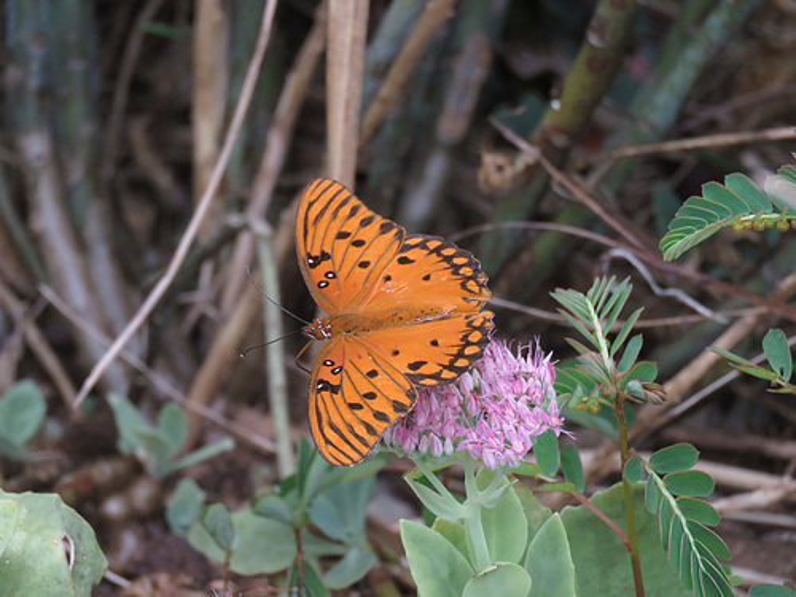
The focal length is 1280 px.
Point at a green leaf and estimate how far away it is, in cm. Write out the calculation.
Location: (714, 214)
Endpoints: (661, 244), (756, 188)
Apparent size = √((756 − 661)² + (244 − 188)²) = 110 px
Real size ≈ 2.6 cm
Distance from the camera = focal length × real size ÷ apparent size = 1280 × 2.6 ÷ 110 = 30.3 cm
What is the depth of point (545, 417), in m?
0.293
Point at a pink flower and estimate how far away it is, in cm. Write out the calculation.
Location: (484, 409)
Endpoints: (392, 446), (554, 379)
Apparent size = √((554 − 392)² + (446 − 379)²) = 175 px
Real size ≈ 4.0 cm
Distance from the camera = focal length × real size ÷ apparent size = 1280 × 4.0 ÷ 175 = 29.3 cm
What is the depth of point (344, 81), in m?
0.405
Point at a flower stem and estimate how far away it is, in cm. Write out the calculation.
Location: (475, 519)
Endpoints: (468, 462), (483, 569)
Apparent size = √((483 − 468)² + (569 − 462)²) = 108 px
Real size ≈ 2.5 cm
Distance from the camera = focal length × real size ÷ apparent size = 1280 × 2.5 ÷ 108 = 29.6 cm
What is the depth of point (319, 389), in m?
0.305
